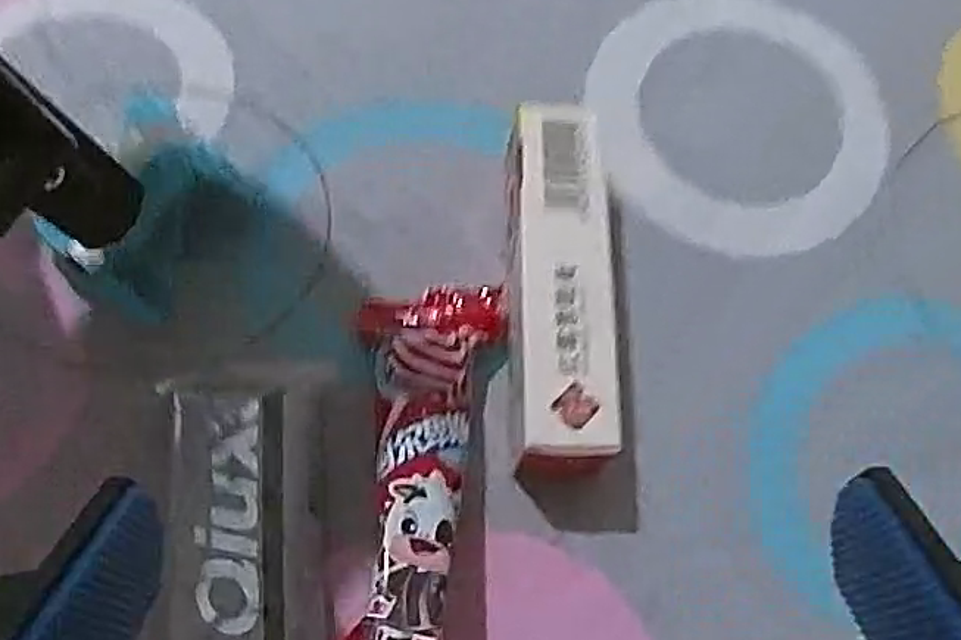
**Would you mind estimating how wide the white-and-red box is? Roughly is fine.**
About 27mm.

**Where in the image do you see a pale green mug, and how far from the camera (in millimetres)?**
Not in this picture.

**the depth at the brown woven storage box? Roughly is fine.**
Not found.

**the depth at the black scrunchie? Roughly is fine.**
Not in this picture.

